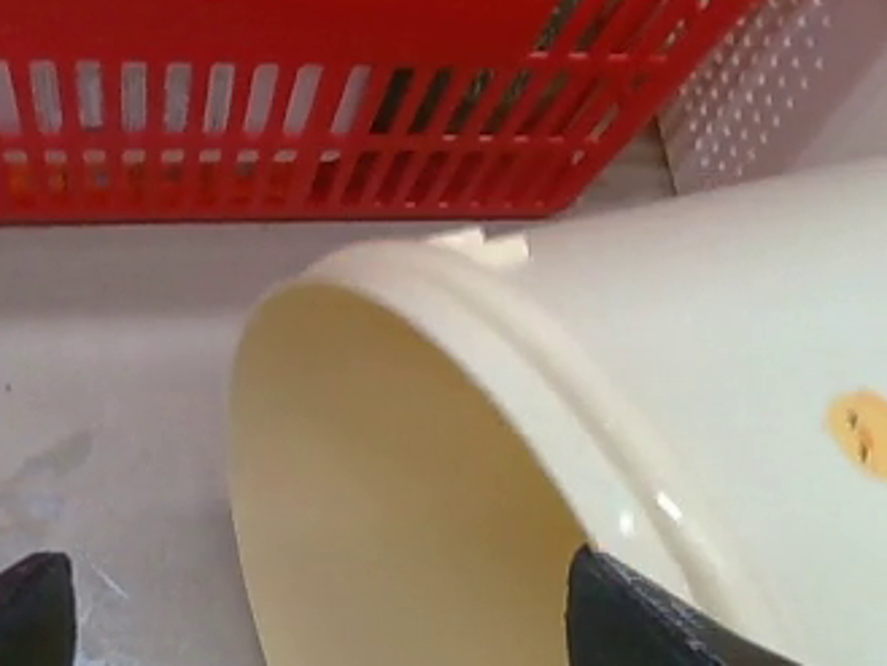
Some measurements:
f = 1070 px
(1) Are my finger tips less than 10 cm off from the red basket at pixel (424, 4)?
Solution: Nope
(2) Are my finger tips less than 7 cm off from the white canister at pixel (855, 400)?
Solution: Nope
